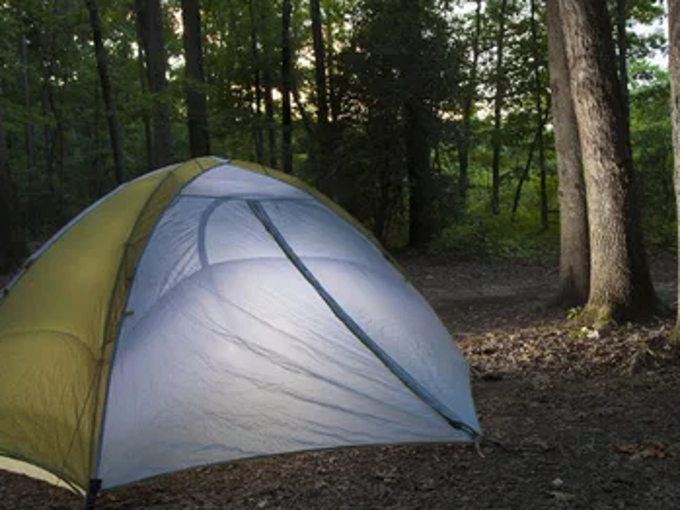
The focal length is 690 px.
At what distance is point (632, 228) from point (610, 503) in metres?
3.46

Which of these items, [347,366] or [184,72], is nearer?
[347,366]

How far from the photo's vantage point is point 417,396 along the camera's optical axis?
3.74 metres

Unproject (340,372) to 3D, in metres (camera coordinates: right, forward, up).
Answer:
(0.01, 3.83, -0.65)

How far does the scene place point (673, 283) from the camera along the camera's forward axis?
9.71m

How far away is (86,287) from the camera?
397 cm

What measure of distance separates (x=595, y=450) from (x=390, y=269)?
175 centimetres

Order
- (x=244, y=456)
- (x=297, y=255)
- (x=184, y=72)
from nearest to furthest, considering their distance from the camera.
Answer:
1. (x=244, y=456)
2. (x=297, y=255)
3. (x=184, y=72)

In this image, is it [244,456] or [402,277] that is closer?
[244,456]

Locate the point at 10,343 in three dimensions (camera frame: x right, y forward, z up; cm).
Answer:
(-184, 408, -50)

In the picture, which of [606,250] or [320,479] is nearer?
[320,479]

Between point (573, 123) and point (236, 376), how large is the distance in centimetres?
448

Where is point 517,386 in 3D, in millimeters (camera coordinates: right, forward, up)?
(1298, 4937, -961)

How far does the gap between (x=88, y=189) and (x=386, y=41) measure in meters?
20.5

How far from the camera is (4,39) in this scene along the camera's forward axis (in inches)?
952

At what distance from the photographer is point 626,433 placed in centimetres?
383

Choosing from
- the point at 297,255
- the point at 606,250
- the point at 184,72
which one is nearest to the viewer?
the point at 297,255

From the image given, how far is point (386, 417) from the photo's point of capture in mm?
3669

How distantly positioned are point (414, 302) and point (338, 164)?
9790mm

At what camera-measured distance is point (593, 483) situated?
325 cm

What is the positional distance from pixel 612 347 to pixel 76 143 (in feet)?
101

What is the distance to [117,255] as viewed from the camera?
3.95m

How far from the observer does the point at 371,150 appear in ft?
46.1
